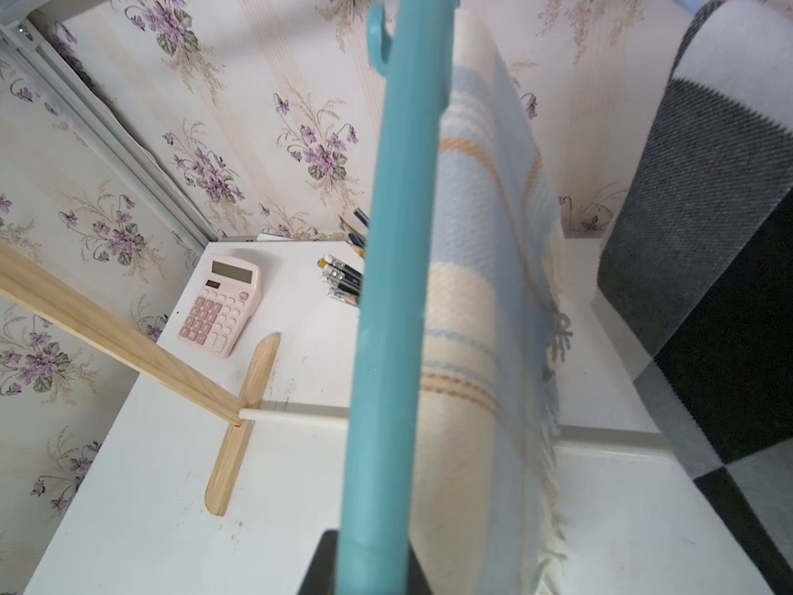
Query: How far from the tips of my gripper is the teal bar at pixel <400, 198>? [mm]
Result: I'd put it at 79mm.
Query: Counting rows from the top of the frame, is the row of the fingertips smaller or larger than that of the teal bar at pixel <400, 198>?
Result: The row number is larger for the fingertips.
